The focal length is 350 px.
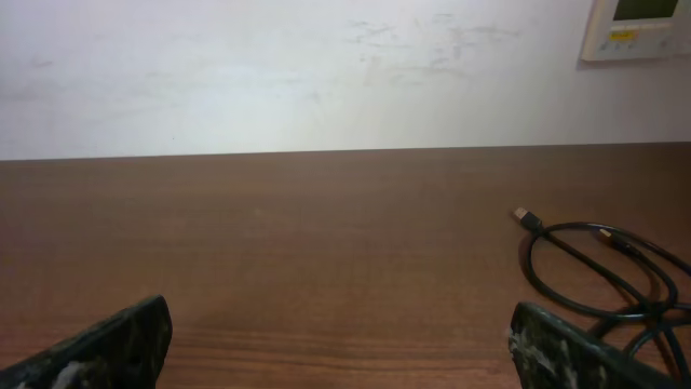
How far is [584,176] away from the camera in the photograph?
0.512 m

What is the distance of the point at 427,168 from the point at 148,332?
1.681 ft

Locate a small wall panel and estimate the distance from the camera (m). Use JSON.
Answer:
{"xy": [642, 26], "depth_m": 0.519}

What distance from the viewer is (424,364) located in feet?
0.871

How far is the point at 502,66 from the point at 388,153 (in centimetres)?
23.0

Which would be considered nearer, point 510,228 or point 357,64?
point 510,228

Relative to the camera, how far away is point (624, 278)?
0.333 meters

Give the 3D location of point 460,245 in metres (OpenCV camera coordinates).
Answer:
(0.130, 0.058, 0.387)

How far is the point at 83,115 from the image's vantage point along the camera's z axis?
0.627 metres

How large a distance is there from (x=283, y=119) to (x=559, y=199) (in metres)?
0.443

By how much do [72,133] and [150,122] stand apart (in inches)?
6.15

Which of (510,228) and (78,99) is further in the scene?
(78,99)

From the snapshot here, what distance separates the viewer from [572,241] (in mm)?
385

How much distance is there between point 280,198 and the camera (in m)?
0.498

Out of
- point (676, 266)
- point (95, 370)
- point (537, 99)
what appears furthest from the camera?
point (537, 99)

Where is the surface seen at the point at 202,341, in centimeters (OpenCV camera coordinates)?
(-11.8, 12.5, 29.3)

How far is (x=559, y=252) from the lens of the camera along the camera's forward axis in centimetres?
37.0

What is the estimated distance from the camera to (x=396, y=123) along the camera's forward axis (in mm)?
610
